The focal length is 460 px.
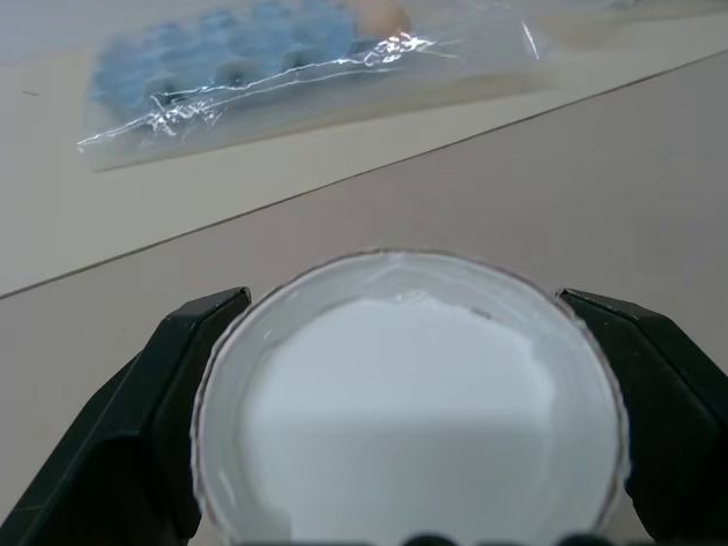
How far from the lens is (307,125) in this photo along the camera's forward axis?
25.8cm

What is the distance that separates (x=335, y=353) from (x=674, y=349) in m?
0.050

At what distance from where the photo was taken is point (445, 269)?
0.239 feet

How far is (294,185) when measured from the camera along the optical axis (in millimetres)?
226

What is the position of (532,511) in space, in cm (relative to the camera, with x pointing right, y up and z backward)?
(2.3, -3.3, -6.2)

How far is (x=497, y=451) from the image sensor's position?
0.065 m

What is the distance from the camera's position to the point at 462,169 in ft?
0.757

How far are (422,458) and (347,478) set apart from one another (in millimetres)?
11

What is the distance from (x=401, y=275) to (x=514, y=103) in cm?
23.5

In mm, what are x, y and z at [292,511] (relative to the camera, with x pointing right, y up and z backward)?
(-10, -32, -61)

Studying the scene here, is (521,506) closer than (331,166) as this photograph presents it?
Yes

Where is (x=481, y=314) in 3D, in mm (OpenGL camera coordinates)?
(19, -7, -73)

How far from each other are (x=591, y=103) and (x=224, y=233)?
22.2 cm

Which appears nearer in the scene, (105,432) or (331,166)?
(105,432)

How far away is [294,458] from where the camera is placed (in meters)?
0.064

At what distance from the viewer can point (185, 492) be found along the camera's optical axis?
0.065 m

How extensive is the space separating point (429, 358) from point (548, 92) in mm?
260

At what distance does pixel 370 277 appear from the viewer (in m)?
0.075

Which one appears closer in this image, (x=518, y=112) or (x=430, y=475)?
(x=430, y=475)

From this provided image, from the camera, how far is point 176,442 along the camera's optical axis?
0.063 m
